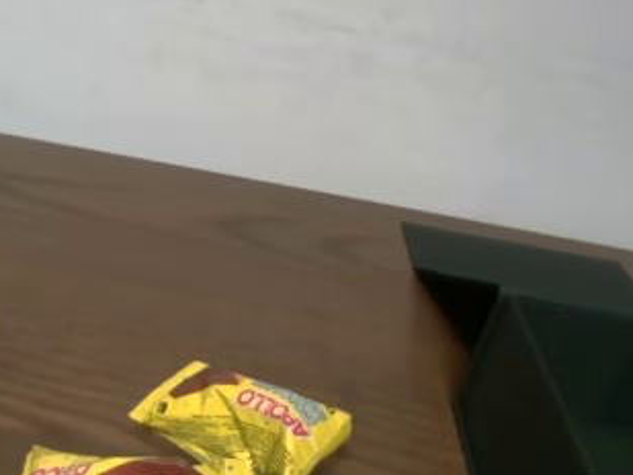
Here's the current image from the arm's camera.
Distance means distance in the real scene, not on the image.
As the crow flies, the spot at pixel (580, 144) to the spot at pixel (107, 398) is 0.483 m.
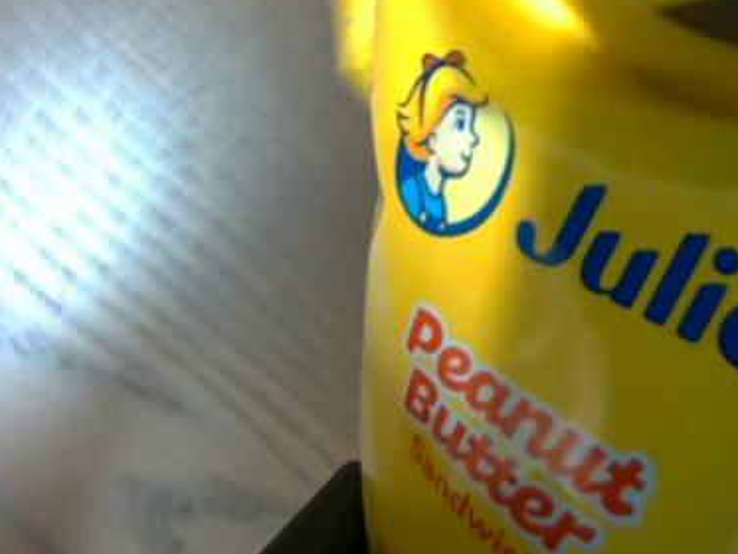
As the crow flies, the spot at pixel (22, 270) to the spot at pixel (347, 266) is 0.081 m.
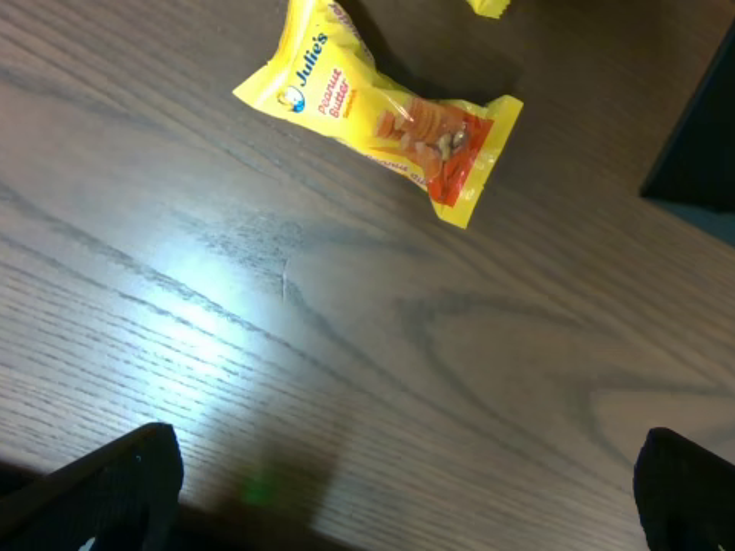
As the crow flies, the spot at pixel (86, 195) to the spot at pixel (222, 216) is 0.065 m.
